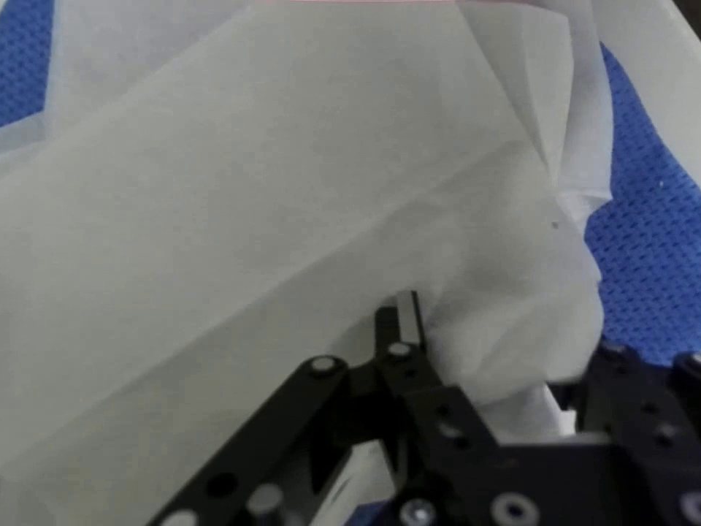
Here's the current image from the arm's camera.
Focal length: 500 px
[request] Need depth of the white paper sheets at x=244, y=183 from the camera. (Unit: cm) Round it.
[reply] Around 16cm.
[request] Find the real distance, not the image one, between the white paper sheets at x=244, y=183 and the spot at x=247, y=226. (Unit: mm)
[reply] Around 14mm.
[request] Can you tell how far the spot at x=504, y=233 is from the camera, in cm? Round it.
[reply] Around 15cm.
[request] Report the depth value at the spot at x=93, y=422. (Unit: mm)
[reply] Around 182mm.
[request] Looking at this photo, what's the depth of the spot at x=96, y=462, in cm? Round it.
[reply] Around 19cm.
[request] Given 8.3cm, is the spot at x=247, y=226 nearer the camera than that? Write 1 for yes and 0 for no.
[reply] 0
